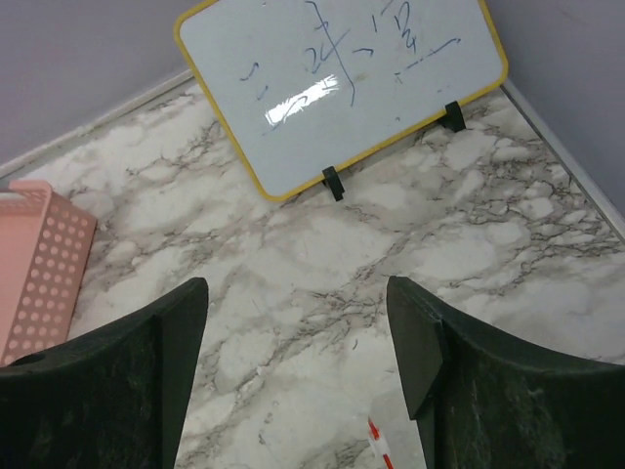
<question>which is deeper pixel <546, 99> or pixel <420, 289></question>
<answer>pixel <546, 99></answer>
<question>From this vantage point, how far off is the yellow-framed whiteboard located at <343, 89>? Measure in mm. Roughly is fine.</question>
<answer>398 mm</answer>
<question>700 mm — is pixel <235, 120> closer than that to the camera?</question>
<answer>yep</answer>
